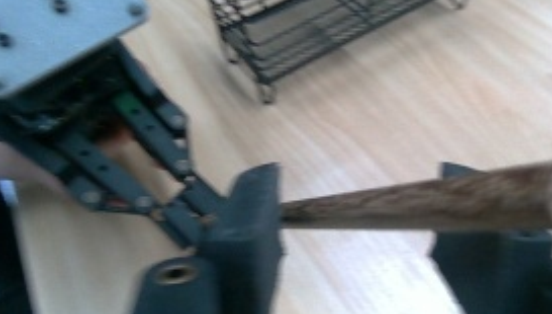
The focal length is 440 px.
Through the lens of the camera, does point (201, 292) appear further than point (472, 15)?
No

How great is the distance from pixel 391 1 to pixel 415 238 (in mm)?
247

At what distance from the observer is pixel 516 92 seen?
1.037 feet

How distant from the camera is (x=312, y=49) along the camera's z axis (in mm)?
383

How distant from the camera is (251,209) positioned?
8.2cm

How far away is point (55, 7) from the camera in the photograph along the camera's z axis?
0.18 m

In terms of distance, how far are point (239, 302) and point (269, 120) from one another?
0.891 ft

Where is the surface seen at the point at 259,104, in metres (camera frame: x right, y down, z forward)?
(-0.012, -0.041, 0.354)

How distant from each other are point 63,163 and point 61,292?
0.12m

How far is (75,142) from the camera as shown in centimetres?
21.3

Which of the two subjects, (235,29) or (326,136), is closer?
(326,136)

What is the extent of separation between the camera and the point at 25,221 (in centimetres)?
31.9

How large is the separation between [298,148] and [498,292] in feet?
0.81

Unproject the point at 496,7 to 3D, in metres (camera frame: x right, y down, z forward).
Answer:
(0.199, -0.136, 0.383)

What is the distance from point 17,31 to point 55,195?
0.604 ft

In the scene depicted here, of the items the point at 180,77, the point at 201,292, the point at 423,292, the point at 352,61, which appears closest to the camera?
the point at 201,292

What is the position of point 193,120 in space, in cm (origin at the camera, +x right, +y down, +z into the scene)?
(-6.4, -2.8, 35.6)

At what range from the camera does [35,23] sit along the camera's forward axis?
0.17 meters

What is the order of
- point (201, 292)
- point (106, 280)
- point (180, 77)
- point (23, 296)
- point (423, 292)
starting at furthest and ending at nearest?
point (23, 296), point (180, 77), point (106, 280), point (423, 292), point (201, 292)

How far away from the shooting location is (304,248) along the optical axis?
0.27 m

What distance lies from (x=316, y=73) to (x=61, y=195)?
0.21m

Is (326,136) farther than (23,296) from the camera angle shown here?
No

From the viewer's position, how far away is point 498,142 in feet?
0.95
